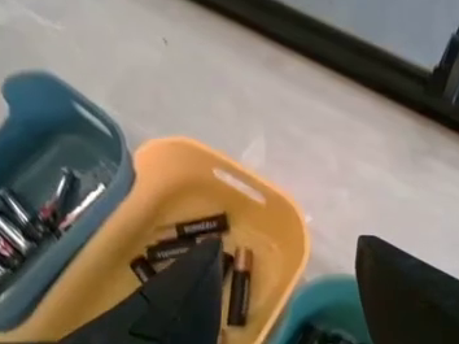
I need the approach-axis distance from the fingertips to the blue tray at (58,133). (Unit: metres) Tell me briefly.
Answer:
0.178 m ahead.
